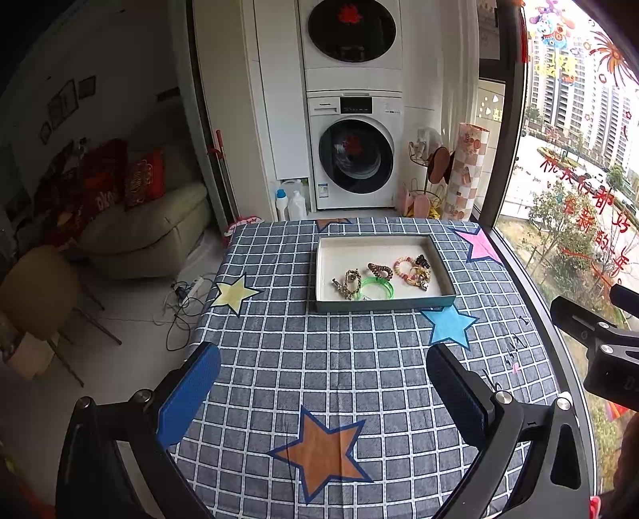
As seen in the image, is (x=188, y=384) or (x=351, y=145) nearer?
(x=188, y=384)

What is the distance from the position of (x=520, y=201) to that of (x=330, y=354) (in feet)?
4.490

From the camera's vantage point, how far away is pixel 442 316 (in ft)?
1.516

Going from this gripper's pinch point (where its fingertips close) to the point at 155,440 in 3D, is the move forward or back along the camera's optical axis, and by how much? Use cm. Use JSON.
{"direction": "back", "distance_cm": 8.0}

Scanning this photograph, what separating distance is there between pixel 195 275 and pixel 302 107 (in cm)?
124.6

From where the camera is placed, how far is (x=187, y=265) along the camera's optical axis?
1.474 m

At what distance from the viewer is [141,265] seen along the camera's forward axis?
1180 mm

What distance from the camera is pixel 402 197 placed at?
1598 millimetres

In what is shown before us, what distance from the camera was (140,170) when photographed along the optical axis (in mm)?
1265

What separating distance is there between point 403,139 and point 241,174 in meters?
1.048

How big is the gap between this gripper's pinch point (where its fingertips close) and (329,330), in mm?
342

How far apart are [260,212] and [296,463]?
54.31 inches

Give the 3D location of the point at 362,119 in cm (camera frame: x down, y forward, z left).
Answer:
(-95.1, 129.7, -25.2)

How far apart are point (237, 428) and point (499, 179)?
5.184 feet

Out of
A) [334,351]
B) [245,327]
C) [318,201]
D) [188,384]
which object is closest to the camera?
[188,384]

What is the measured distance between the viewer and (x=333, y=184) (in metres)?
1.635

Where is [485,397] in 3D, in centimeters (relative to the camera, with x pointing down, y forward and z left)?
(4.5, 6.7, -6.0)

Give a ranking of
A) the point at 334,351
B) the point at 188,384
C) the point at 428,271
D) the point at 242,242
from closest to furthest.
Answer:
1. the point at 188,384
2. the point at 334,351
3. the point at 428,271
4. the point at 242,242

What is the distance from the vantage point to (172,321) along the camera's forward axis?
1165 mm

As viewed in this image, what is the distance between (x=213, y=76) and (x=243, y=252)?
1.023 m

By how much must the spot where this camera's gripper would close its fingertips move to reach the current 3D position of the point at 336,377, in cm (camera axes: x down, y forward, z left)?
(14.3, 26.3, -2.5)

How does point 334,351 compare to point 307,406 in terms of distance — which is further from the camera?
point 334,351

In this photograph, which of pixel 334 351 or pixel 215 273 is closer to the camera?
pixel 334 351

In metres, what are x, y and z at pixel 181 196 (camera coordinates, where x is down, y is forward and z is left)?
(-0.426, 1.161, 0.782)

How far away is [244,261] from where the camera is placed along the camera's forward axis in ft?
2.051

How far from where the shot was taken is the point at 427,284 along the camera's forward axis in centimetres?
51.3

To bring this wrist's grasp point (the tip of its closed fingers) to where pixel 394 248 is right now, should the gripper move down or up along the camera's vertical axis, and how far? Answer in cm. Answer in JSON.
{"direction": "up", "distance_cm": 9.8}
